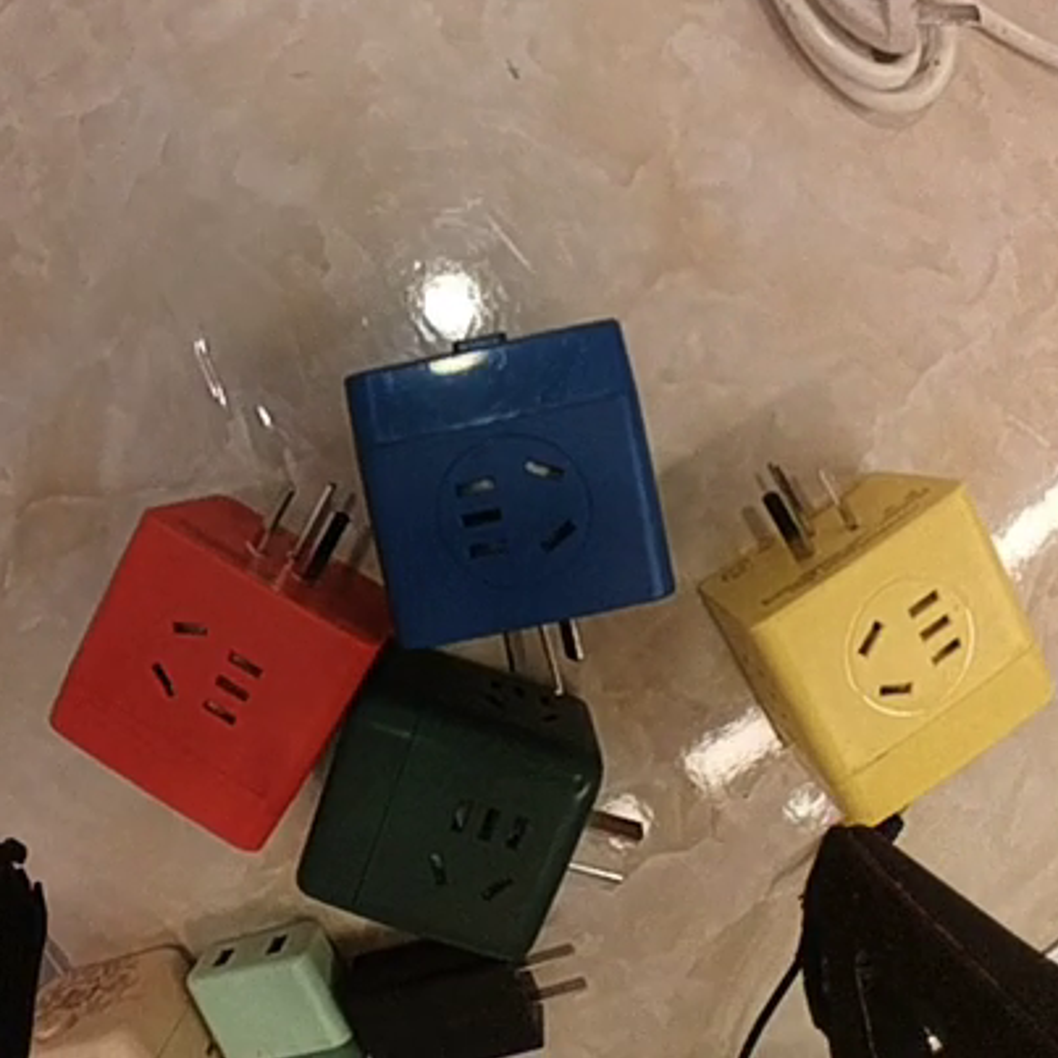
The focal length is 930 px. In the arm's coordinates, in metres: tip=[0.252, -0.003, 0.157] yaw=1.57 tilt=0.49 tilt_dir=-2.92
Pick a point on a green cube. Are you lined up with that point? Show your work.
Green cube: pixel (465, 773)
Going straight down, the gripper lands at: (483, 641)
Offset right in the image ≈ -0.002 m
Offset up in the image ≈ -0.019 m
Image right, in the arm's axes = (cos(yaw), sin(yaw)) = (cos(1.57), sin(1.57)) = (0.001, 1.000)
Image up, in the arm's axes = (-sin(yaw), cos(yaw)) = (-1.000, 0.001)
Move = offset right · image right + offset up · image up = -0.002 · (0.001, 1.000) + (-0.019) · (-1.000, 0.001) = (0.019, -0.002) m
Goal = tip + move = (0.252, -0.003) + (0.019, -0.002) = (0.271, -0.005) m
Distance to move = √(0.019² + (-0.002)²) = 0.019 m
Lined up (within 0.02 m)? 0.019 < 0.02, so yes
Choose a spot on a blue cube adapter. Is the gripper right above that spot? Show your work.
Blue cube adapter: pixel (505, 465)
Going straight down, the gripper lands at: (483, 641)
Offset right in the image ≈ 0.008 m
Offset up in the image ≈ 0.047 m
Image right, in the arm's axes = (cos(yaw), sin(yaw)) = (cos(1.57), sin(1.57)) = (0.001, 1.000)
Image up, in the arm's axes = (-sin(yaw), cos(yaw)) = (-1.000, 0.001)
Move = offset right · image right + offset up · image up = 0.008 · (0.001, 1.000) + 0.047 · (-1.000, 0.001) = (-0.047, 0.008) m
Goal = tip + move = (0.252, -0.003) + (-0.047, 0.008) = (0.205, 0.005) m
Distance to move = √((-0.047)² + 0.008²) = 0.048 m
Lined up (within 0.02 m)? 0.048 ≥ 0.02, so no
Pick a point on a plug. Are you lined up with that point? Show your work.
Plug: pixel (232, 641)
Going straight down, the gripper lands at: (483, 641)
Offset right in the image ≈ -0.050 m
Offset up in the image ≈ 0.011 m
Image right, in the arm's axes = (cos(yaw), sin(yaw)) = (cos(1.57), sin(1.57)) = (0.001, 1.000)
Image up, in the arm's axes = (-sin(yaw), cos(yaw)) = (-1.000, 0.001)
Move = offset right · image right + offset up · image up = -0.050 · (0.001, 1.000) + 0.011 · (-1.000, 0.001) = (-0.011, -0.050) m
Goal = tip + move = (0.252, -0.003) + (-0.011, -0.050) = (0.241, -0.053) m
Distance to move = √((-0.011)² + (-0.050)²) = 0.051 m
Lined up (within 0.02 m)? 0.051 ≥ 0.02, so no
